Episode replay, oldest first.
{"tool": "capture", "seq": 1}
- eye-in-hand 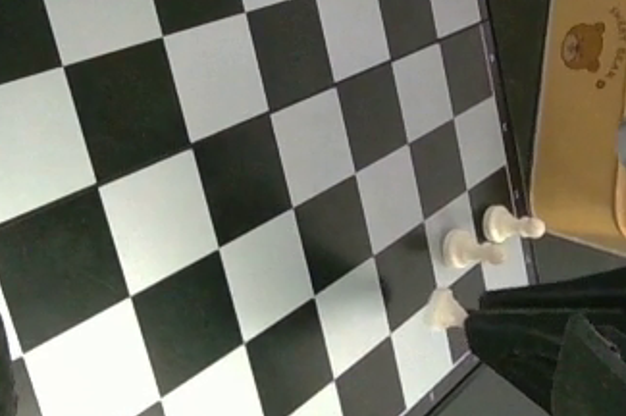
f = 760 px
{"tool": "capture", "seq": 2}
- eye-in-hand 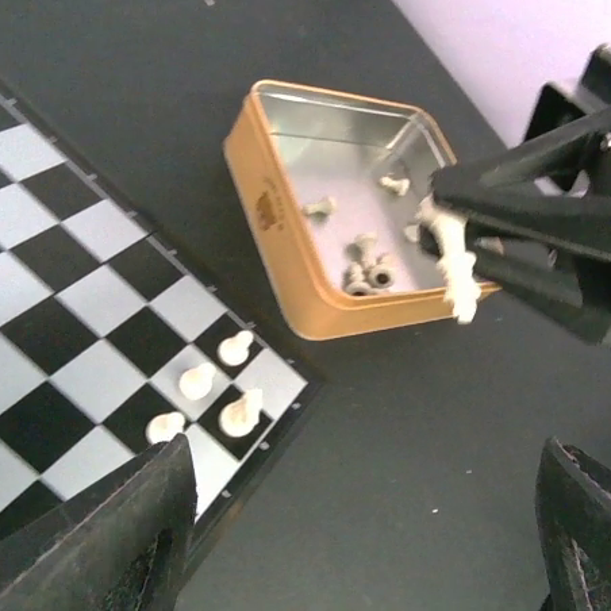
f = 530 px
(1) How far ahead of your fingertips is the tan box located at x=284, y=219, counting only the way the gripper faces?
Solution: about 257 mm
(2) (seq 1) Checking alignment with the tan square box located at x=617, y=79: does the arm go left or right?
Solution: right
